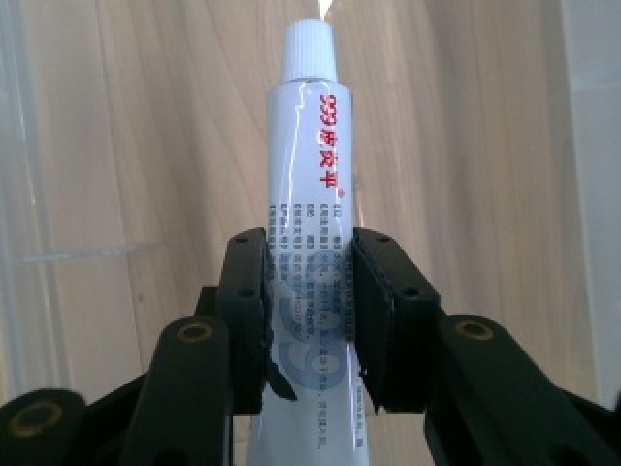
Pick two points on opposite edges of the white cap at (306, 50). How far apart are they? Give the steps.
Real size ≈ 1.4 cm
Edges: (284, 50), (334, 50)
Size in pixels = 334 − 284 = 50 px
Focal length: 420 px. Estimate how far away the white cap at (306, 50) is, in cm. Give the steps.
Depth = focal length × real size ÷ size in pixels = 420 × 1.4 ÷ 50 = 11.8 cm
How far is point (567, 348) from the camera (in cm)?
21.6
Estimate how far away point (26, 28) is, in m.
0.17
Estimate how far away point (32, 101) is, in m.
0.17
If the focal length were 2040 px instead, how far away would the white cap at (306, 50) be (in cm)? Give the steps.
Depth = focal length × real size ÷ size in pixels = 2040 × 1.4 ÷ 50 = 57.1 cm
